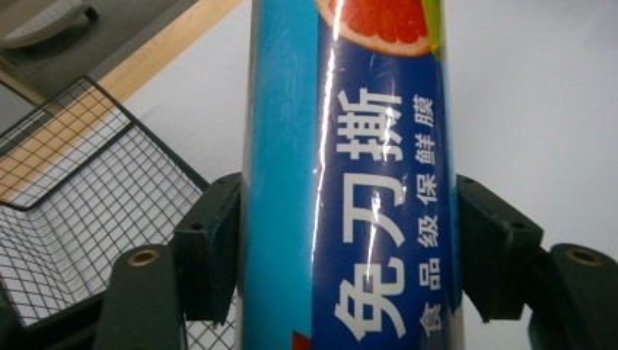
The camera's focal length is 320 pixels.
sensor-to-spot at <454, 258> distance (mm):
73
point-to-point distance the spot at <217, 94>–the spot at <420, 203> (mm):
341
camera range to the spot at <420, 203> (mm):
68
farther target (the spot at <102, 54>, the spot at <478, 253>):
spot at <102, 54>
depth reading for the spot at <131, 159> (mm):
344
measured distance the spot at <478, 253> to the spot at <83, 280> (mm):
338
